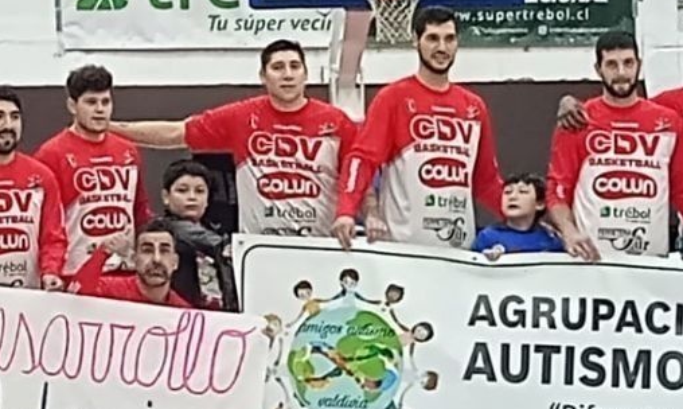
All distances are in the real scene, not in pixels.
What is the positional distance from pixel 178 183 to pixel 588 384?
1725mm

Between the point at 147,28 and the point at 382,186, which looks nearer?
the point at 382,186

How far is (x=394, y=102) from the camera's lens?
7702mm

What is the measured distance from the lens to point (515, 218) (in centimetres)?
788

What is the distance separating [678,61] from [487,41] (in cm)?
156

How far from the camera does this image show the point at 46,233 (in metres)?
7.44

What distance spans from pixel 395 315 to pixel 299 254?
43 cm

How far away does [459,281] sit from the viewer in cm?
762

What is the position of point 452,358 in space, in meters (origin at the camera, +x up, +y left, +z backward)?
(-0.58, -0.41, -7.60)

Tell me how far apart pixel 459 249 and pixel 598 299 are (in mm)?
560

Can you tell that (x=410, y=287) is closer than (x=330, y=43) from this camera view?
Yes

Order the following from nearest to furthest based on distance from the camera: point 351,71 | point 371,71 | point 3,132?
point 3,132 → point 351,71 → point 371,71

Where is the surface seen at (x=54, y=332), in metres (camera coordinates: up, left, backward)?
(-0.47, 1.04, -7.31)

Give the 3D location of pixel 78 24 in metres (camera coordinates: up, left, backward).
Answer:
(1.43, 2.09, -16.05)

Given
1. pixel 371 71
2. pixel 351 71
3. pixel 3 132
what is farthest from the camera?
pixel 371 71

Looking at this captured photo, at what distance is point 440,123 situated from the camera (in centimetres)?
776

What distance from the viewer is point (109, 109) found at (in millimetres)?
7767

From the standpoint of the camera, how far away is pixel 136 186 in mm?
7801

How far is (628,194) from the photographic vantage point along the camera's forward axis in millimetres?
7796

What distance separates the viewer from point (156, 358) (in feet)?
24.1

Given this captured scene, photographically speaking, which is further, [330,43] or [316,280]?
[330,43]

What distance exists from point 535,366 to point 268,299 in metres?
1.03

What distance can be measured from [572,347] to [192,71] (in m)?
8.92
